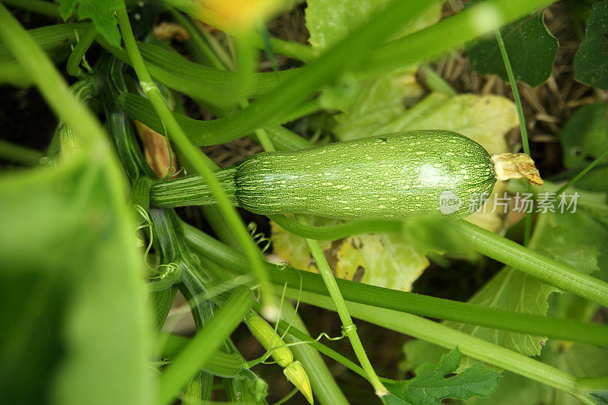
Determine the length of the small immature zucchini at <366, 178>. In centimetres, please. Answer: 25.0
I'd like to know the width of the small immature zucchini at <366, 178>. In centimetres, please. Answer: 5.0
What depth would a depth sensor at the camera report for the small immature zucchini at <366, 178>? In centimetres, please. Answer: 39.9
